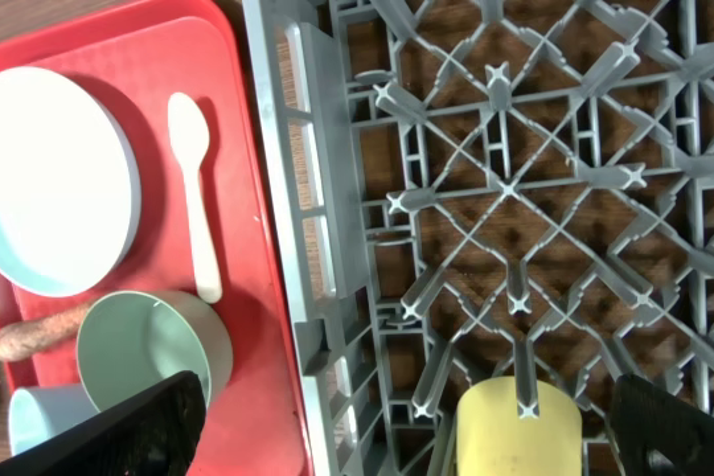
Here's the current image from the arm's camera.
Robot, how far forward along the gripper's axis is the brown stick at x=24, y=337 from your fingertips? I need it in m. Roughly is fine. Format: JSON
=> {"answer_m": 0.23}
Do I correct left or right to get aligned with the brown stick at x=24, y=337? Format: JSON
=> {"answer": "left"}
